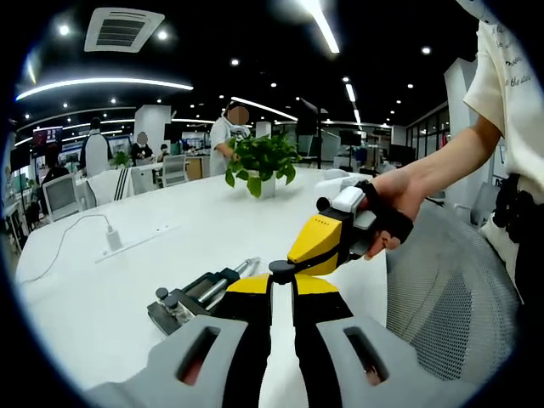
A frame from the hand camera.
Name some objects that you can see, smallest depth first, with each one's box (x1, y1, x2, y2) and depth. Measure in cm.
- green potted plant: [225, 134, 301, 198], 73.0 cm
- gray mesh office chair: [131, 167, 156, 195], 92.8 cm
- black computer monitor: [388, 144, 416, 166], 253.3 cm
- gray mesh office chair: [162, 155, 188, 188], 279.0 cm
- black computer monitor: [164, 122, 184, 143], 357.1 cm
- black computer monitor: [340, 130, 361, 146], 466.6 cm

